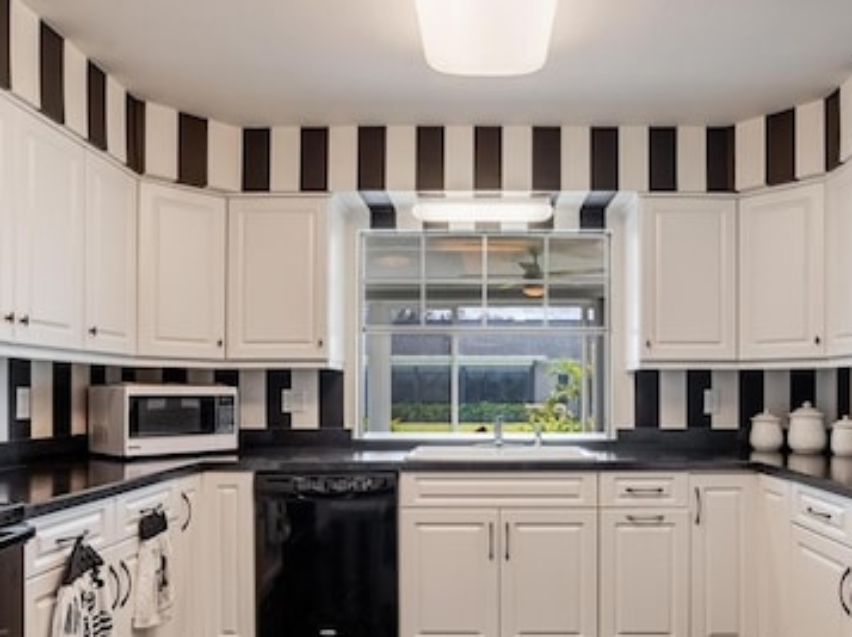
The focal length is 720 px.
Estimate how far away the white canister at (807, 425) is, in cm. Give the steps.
Endpoints: (808, 401), (808, 455)
Real size ≈ 25.1 cm
Size in pixels = 455 − 401 = 54 px
Depth = focal length × real size ÷ size in pixels = 720 × 25.1 ÷ 54 = 334.7 cm
